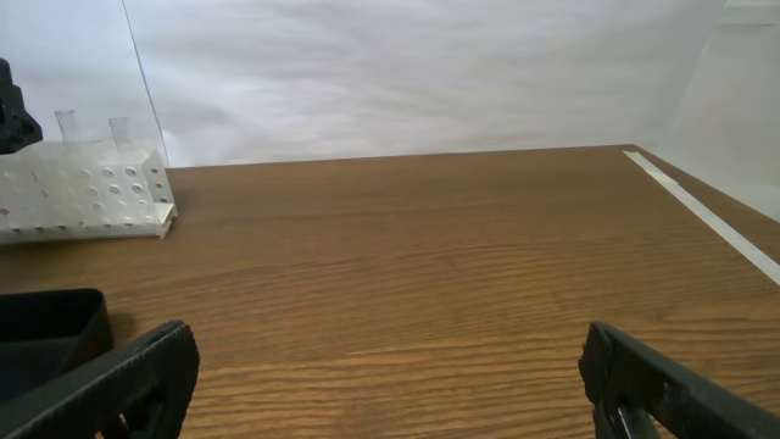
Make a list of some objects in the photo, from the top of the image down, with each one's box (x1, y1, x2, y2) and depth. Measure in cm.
clear plastic tube: [55, 110, 82, 143]; 52.5 cm
white perforated rack: [0, 140, 177, 244]; 39.5 cm
black plastic bin: [0, 289, 112, 405]; 30.9 cm

